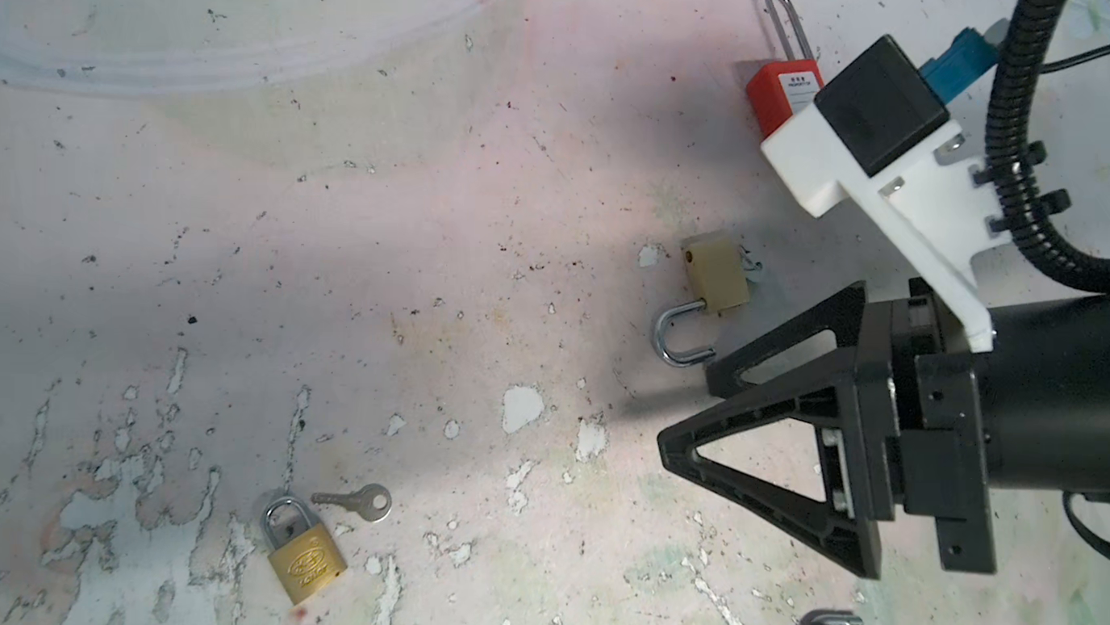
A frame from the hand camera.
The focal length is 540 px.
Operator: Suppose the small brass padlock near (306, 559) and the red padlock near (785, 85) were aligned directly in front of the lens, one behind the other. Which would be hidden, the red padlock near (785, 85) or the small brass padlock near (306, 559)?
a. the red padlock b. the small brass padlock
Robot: a
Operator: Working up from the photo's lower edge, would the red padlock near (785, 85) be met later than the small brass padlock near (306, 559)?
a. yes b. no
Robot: a
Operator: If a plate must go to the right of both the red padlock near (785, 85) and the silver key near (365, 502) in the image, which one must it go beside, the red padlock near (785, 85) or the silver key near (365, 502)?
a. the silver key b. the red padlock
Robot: b
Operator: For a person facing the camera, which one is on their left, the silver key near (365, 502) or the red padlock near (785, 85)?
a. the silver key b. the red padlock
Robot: b
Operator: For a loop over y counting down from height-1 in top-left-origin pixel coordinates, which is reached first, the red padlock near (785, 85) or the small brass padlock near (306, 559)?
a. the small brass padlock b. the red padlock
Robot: a
